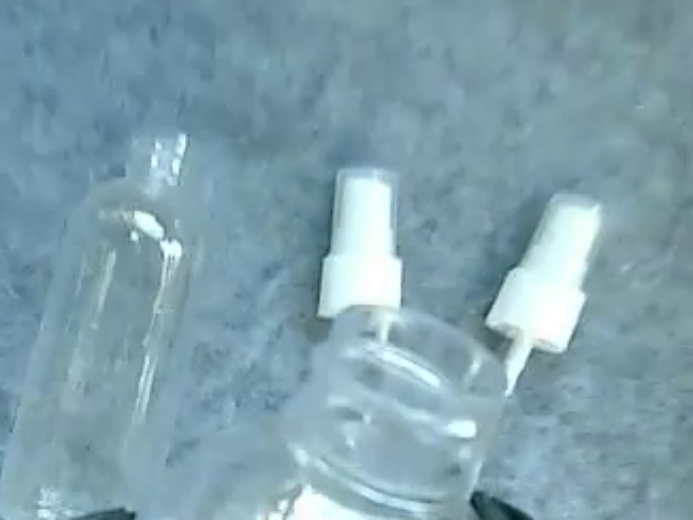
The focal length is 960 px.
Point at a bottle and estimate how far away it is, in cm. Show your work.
Position in the image: (94, 416)
Edges: (45, 315), (178, 352)
Size in the image = √((178 - 45)² + (352 - 315)²) = 138 px
Real size ≈ 4.0 cm
Distance = focal length × real size / size in the image = 960 × 4.0 / 138 = 27.8 cm
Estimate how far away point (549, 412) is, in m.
0.28
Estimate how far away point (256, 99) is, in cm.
28.1
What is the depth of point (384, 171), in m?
0.28
